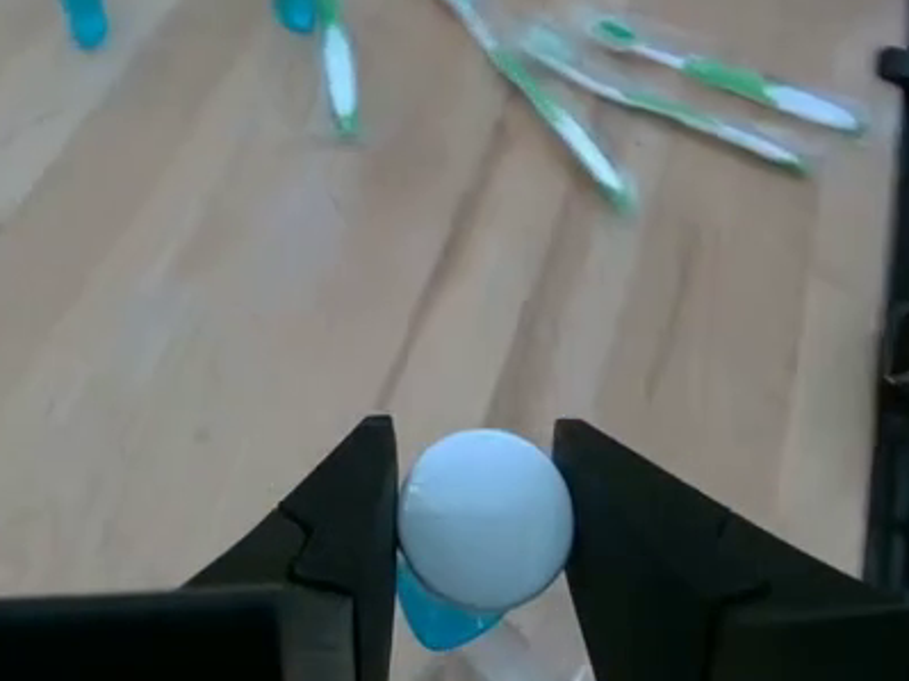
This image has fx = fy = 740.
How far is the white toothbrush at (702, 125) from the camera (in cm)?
43.1
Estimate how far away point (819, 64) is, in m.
0.469
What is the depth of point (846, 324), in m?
0.389
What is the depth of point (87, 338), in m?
0.318
